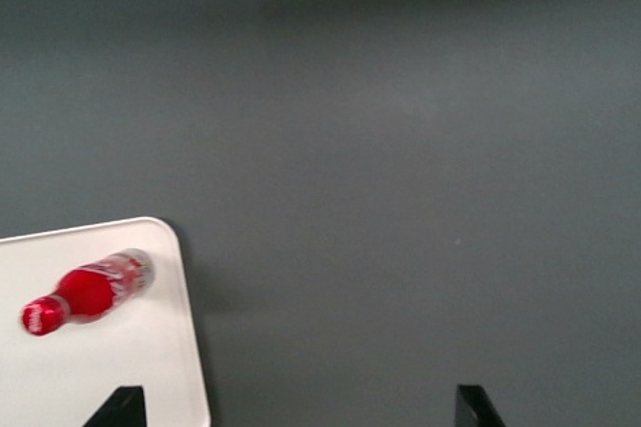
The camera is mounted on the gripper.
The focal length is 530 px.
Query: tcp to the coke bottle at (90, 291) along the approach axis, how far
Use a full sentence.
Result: The remaining forward travel before the fingers are even with the coke bottle at (90, 291) is 0.300 meters.
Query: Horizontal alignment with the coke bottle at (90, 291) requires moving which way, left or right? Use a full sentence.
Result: The coke bottle at (90, 291) is positioned to the gripper's left.
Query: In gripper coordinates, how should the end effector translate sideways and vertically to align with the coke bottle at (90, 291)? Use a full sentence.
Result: In the gripper's own frame, pointing the fingers straight at the coke bottle at (90, 291) calls for a shift of 0.201 meters to the left and 0.053 meters down.
